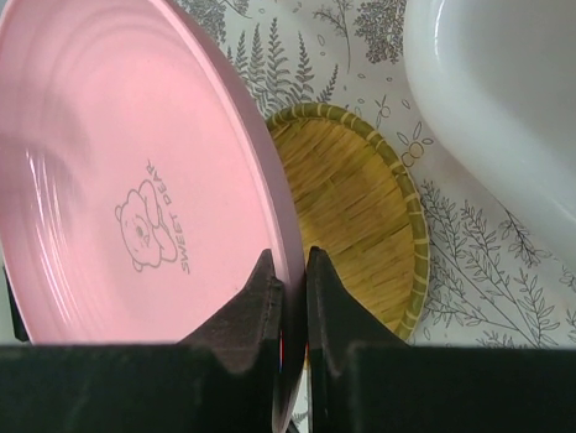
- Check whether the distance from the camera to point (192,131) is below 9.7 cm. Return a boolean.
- False
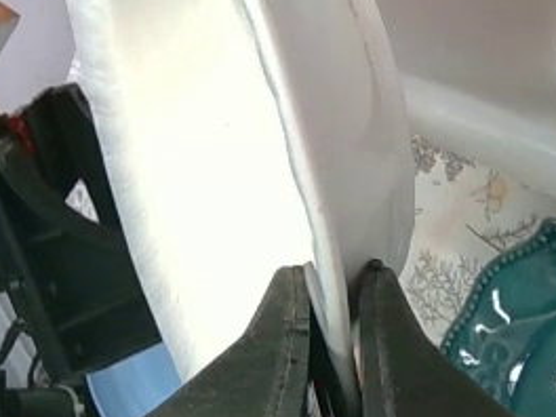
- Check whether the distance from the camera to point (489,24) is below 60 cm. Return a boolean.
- True
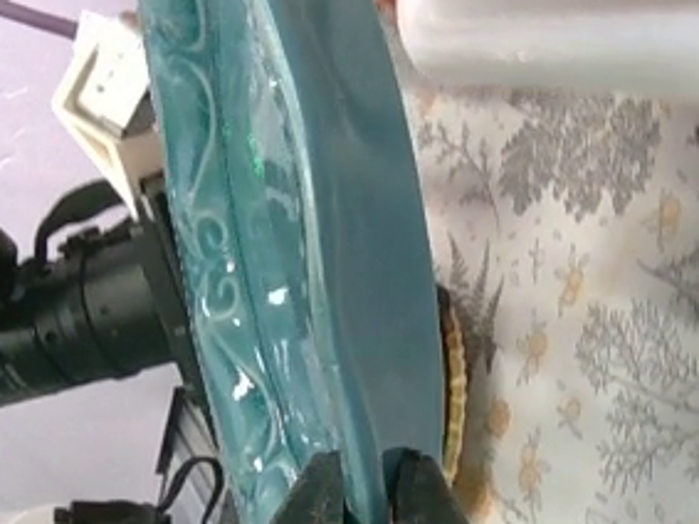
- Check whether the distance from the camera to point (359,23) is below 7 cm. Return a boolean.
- False
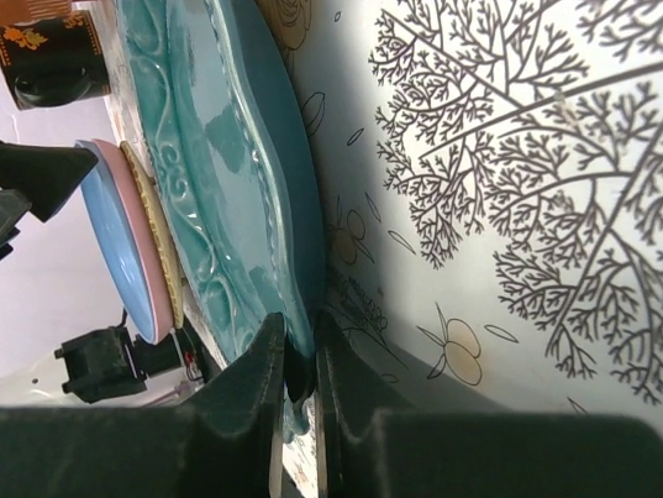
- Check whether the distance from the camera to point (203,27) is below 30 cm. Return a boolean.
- True
